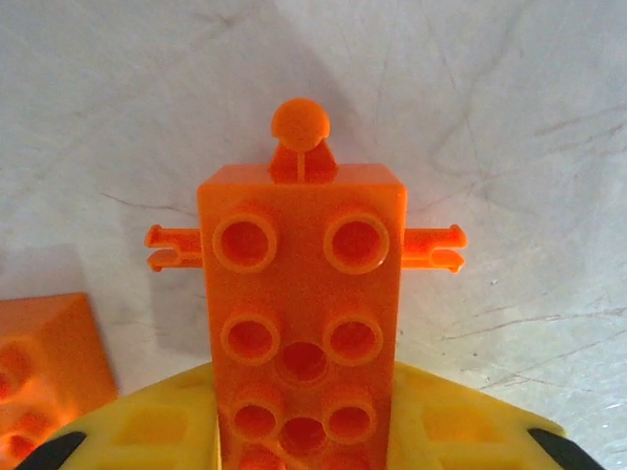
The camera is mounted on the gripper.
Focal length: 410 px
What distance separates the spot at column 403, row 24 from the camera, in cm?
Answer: ~7.7 centimeters.
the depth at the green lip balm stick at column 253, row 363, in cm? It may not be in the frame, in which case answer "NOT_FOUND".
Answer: NOT_FOUND
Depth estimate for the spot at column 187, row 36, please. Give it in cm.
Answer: ~7.9 centimeters.
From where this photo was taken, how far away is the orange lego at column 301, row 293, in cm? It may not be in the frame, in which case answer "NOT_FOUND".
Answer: ~6.7 centimeters.
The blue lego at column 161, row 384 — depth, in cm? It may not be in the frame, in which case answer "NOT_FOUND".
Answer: NOT_FOUND
